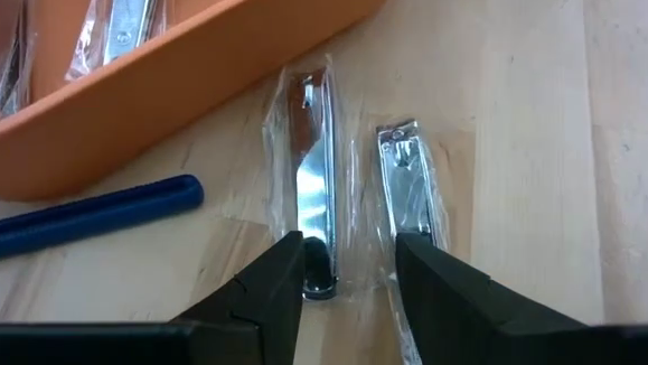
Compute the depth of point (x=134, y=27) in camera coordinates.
About 0.138 m.
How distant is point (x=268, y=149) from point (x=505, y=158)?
About 0.085 m.
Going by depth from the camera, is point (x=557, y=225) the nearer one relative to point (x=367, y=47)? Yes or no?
Yes.
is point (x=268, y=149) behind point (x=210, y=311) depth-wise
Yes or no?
Yes.
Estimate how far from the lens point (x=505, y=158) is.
About 0.131 m.
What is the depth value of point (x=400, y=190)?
About 0.125 m.
